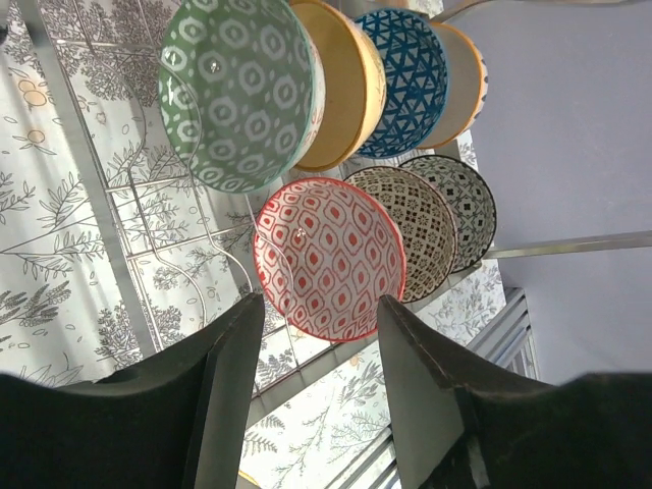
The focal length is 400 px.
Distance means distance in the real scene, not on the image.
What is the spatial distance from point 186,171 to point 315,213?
0.358ft

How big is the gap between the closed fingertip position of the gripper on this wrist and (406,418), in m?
0.06

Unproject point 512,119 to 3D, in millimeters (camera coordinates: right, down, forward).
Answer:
(304, -215, 644)

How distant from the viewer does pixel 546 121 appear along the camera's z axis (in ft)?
2.01

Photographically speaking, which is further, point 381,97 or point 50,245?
point 381,97

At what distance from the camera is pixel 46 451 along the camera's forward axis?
38 mm

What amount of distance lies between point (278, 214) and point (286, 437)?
20.5cm

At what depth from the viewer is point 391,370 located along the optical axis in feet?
0.38

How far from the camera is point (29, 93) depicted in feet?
0.80

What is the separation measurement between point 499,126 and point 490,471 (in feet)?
2.31

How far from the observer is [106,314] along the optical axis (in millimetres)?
264

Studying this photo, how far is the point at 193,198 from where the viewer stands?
0.31 meters

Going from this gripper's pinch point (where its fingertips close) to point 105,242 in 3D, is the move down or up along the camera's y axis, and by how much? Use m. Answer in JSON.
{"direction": "up", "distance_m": 0.024}

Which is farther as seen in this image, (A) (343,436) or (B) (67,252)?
(A) (343,436)

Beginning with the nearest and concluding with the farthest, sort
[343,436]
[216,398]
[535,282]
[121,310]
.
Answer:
[216,398], [121,310], [343,436], [535,282]

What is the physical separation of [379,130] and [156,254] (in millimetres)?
213

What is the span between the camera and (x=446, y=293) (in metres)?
0.55

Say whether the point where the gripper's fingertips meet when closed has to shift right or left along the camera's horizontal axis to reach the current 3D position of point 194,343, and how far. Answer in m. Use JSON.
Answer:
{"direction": "left", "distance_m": 0.028}

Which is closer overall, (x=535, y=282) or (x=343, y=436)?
(x=343, y=436)

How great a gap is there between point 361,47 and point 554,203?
529mm

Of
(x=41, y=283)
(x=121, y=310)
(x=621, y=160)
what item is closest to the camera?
(x=41, y=283)

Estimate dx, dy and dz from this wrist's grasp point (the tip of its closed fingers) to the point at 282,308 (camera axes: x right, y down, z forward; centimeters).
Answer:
(-3.2, 2.6, 16.0)

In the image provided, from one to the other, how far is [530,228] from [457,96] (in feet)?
1.34

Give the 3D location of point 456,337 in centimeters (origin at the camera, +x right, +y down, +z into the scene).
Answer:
(18.2, 12.3, 55.7)

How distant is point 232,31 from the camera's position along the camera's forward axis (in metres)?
0.24

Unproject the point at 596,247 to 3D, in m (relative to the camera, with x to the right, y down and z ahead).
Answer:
(0.255, -0.004, 0.371)

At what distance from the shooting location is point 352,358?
416mm
